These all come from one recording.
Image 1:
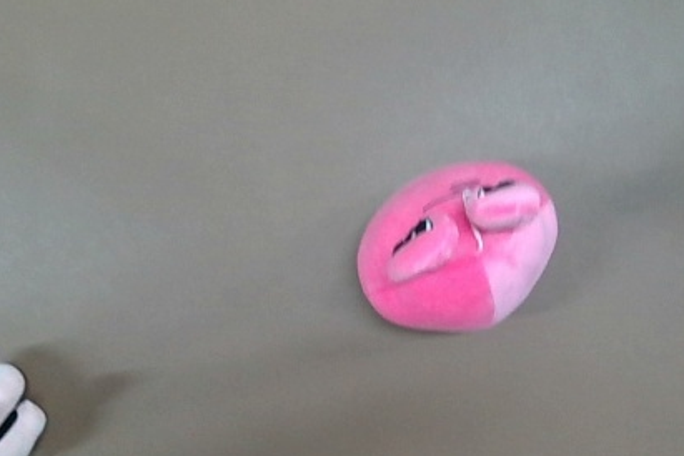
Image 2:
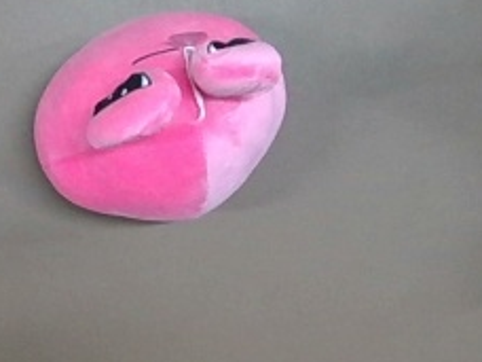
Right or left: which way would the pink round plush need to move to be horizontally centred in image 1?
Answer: Left
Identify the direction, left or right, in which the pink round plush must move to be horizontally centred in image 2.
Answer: Right
